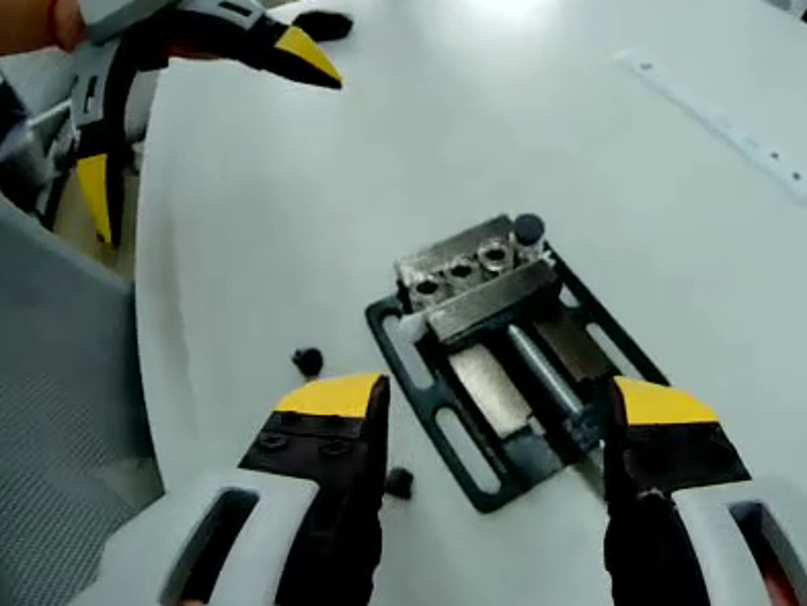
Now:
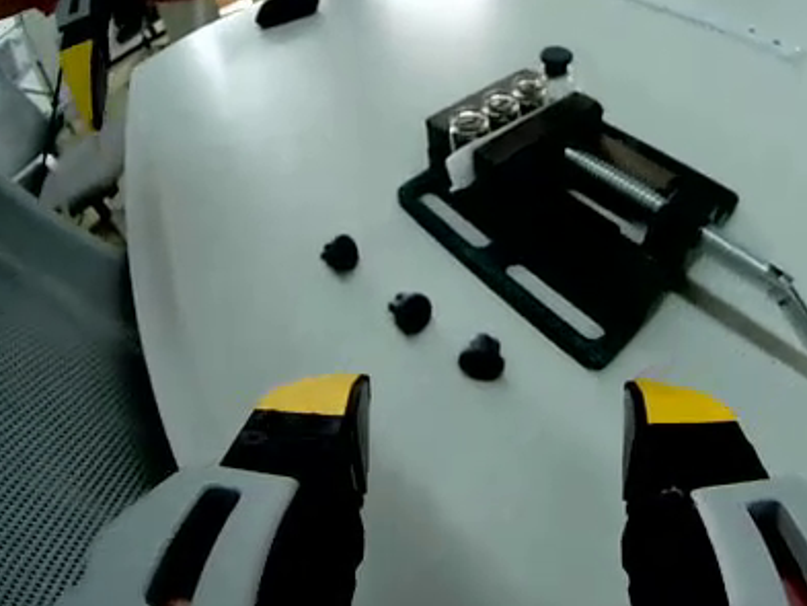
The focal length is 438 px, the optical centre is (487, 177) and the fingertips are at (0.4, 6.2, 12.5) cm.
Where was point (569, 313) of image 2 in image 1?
[476, 464]
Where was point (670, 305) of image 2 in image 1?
[564, 476]
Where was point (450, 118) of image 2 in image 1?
[413, 272]
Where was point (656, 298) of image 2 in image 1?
[549, 473]
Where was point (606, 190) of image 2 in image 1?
[532, 378]
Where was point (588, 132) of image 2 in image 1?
[538, 308]
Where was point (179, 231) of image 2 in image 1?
[181, 285]
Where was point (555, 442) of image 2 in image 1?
[445, 564]
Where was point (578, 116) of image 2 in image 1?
[533, 292]
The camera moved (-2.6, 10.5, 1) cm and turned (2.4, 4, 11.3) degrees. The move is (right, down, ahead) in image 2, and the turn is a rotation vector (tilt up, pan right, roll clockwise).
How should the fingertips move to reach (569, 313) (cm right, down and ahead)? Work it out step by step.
Match in image 1: (476, 464)
Lens distortion: too large to triangulate
Estimated depth ≈ 18.8 cm
Right of the camera ≈ 3.7 cm
Down from the camera ≈ 6.1 cm
Offset = (right, down, depth) - fingertips = (3.7, 6.1, 18.8) - (0.4, 6.2, 12.5) = (3.3, -0.1, 6.3) cm
Between the fingers? no
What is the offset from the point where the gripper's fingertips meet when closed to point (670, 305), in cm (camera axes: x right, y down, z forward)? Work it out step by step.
Match in image 1: (564, 476)
Lens distortion: too large to triangulate
Estimated depth ≈ 18.7 cm
Right of the camera ≈ 8.6 cm
Down from the camera ≈ 6.0 cm
Offset = (right, down, depth) - fingertips = (8.6, 6.0, 18.7) - (0.4, 6.2, 12.5) = (8.2, -0.2, 6.2) cm
Between the fingers? no
